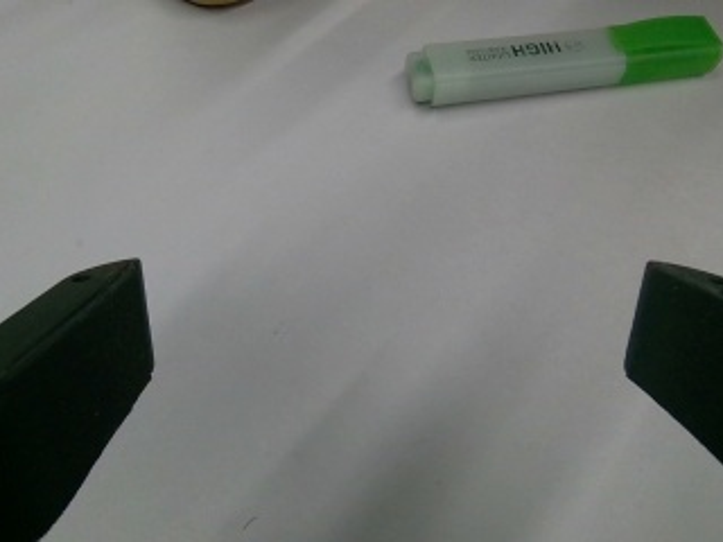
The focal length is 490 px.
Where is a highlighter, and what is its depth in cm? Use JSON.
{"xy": [565, 59], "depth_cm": 18.8}
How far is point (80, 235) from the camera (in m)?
0.17
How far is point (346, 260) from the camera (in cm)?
16.7
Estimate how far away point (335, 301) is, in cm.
16.1
